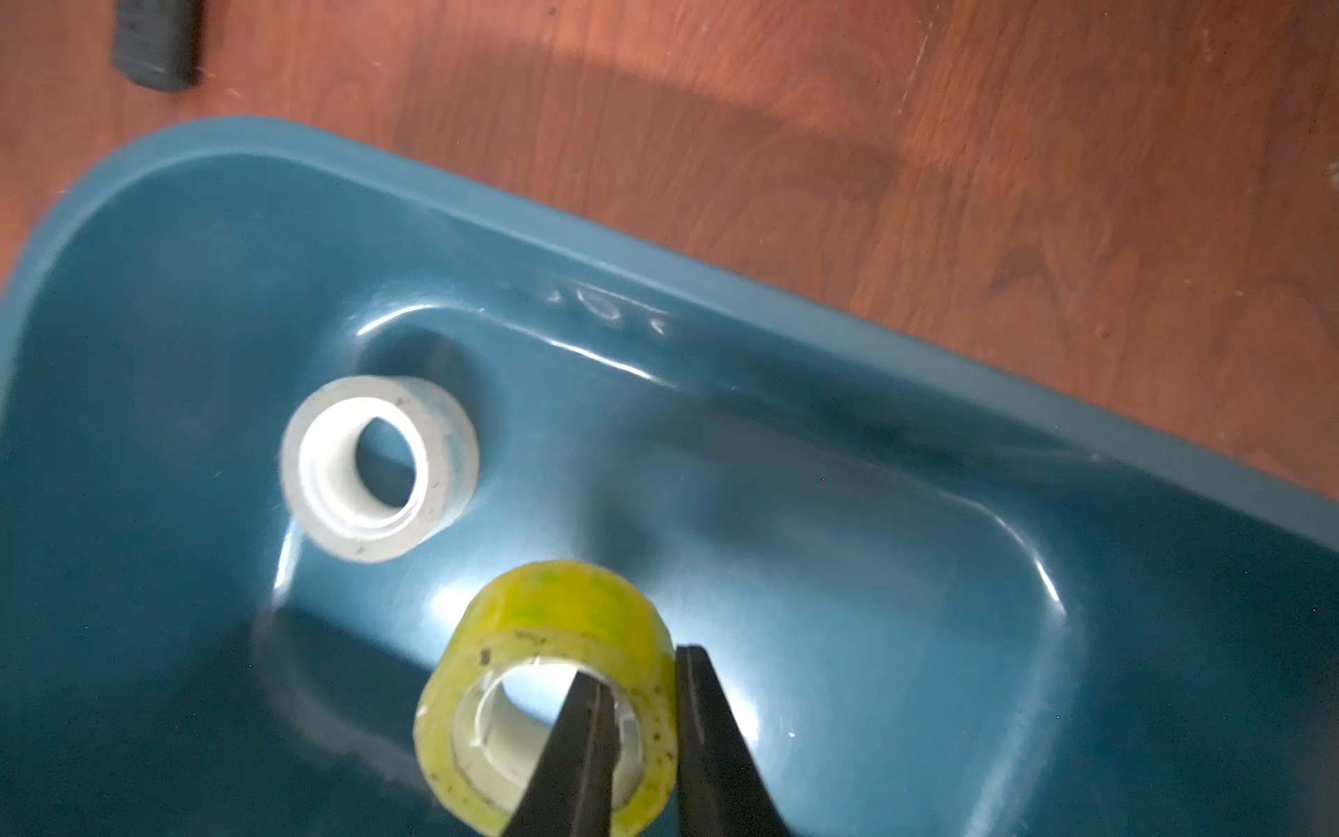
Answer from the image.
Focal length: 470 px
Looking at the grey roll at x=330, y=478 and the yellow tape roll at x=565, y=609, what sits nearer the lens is the yellow tape roll.
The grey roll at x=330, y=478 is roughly 52 millimetres across.
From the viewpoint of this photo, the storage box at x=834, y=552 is 130 millimetres away.
